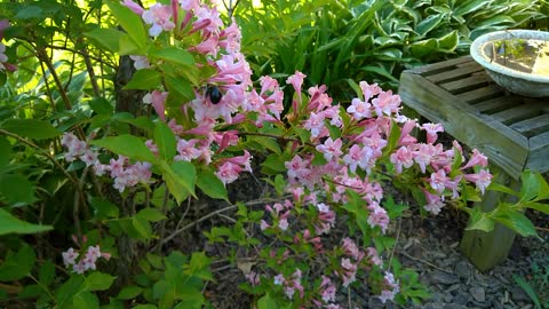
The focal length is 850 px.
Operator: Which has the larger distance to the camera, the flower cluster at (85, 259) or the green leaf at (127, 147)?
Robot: flower cluster
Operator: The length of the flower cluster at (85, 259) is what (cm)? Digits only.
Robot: 8
